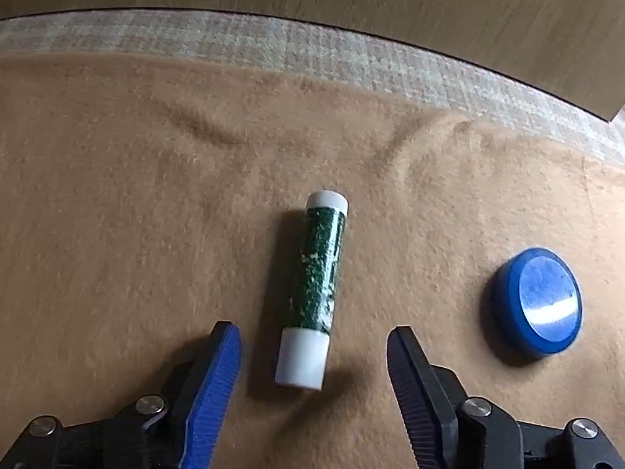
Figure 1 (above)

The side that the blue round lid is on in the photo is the right.
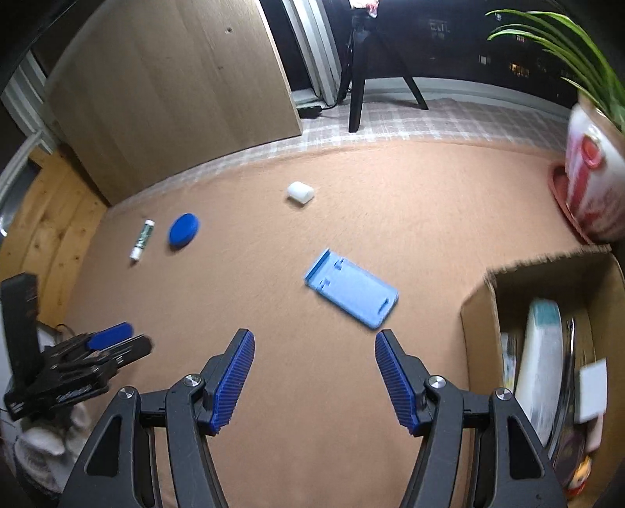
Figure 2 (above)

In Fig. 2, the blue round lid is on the left.
